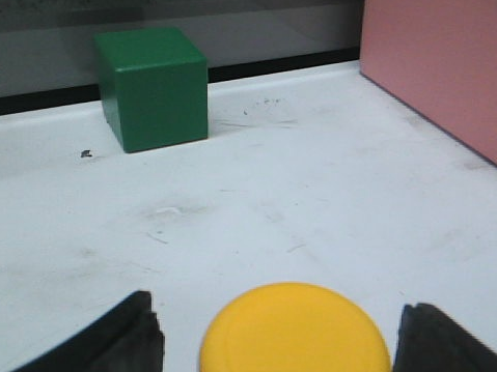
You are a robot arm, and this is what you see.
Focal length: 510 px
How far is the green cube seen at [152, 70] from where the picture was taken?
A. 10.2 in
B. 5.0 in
A
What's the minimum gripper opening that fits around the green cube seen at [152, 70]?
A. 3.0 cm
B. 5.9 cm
B
